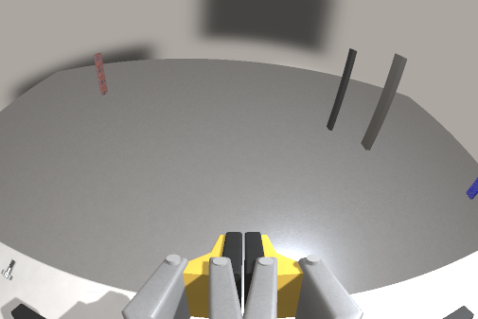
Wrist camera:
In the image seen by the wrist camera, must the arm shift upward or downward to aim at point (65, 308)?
down
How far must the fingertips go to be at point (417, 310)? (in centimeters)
31.8 centimeters
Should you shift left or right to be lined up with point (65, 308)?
left
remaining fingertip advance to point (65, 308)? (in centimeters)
4.7 centimeters
